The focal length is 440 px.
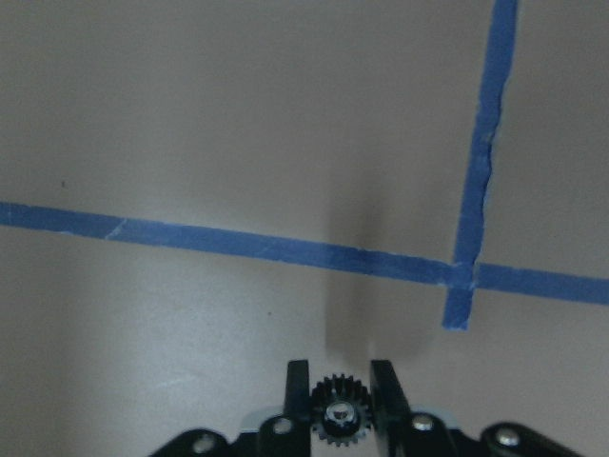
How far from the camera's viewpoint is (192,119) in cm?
17.4

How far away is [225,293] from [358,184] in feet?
0.227

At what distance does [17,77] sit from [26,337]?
0.358 feet

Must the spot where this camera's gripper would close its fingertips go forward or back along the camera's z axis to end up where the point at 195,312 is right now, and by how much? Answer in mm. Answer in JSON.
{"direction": "forward", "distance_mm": 21}

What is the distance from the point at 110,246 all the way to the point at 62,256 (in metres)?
0.022

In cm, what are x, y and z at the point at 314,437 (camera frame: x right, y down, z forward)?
(0.3, 8.5, 18.0)

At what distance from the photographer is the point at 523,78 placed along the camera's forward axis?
6.35 inches

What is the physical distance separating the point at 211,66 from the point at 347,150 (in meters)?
0.062

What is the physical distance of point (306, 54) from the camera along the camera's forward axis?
0.550 ft

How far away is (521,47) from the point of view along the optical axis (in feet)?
0.526

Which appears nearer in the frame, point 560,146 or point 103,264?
point 560,146

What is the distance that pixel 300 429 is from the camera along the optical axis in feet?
0.366

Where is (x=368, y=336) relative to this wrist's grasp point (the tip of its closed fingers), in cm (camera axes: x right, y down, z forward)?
(1.3, -1.5, 1.6)

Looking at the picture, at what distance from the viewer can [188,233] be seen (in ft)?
0.586

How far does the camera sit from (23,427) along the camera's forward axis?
194mm

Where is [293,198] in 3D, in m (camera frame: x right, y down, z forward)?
(-0.005, -0.012, 0.173)

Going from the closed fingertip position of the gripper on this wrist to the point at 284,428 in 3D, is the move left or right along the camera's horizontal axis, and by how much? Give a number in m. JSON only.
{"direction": "left", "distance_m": 0.017}

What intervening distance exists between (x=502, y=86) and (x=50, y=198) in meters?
0.183

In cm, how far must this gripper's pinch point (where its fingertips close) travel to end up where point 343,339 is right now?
2.2

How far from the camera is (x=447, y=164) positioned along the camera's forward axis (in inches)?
6.56

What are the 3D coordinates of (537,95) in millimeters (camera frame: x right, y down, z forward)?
(84, -49, 161)

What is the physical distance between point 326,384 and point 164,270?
80 mm

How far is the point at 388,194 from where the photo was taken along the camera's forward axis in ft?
0.557
